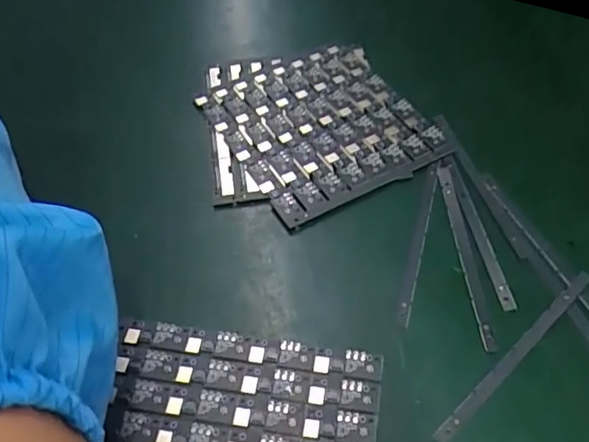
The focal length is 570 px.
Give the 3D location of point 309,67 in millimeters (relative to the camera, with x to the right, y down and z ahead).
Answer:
(8, -85, 319)

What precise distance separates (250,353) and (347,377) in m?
0.04

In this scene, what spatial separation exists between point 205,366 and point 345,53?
7.67 inches

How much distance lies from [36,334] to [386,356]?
0.12m

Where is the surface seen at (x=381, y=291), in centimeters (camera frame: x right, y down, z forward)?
(3.5, 2.8, 23.1)

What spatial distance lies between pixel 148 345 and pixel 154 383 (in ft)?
0.05

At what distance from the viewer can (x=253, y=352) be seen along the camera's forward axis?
8.66 inches

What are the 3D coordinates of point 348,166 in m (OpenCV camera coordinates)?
(0.026, -0.026, 0.274)

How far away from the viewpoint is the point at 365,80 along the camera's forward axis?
0.31m

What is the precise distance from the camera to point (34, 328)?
152 millimetres

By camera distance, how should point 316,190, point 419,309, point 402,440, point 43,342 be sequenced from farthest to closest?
point 316,190
point 419,309
point 402,440
point 43,342

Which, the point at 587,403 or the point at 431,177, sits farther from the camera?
the point at 431,177

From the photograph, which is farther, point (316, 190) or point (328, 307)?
point (316, 190)

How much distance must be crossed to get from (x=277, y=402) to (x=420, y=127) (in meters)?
0.16

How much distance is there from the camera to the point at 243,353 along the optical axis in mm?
220

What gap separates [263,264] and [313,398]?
6.6 centimetres

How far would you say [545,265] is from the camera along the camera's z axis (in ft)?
0.79

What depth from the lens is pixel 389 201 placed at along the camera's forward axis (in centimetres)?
26.7

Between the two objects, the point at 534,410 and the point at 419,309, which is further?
the point at 419,309

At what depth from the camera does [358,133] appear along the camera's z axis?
0.943 ft

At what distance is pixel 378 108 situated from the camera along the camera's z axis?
0.30 m

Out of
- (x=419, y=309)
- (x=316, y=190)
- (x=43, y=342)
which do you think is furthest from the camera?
(x=316, y=190)

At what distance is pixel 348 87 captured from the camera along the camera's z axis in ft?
1.02
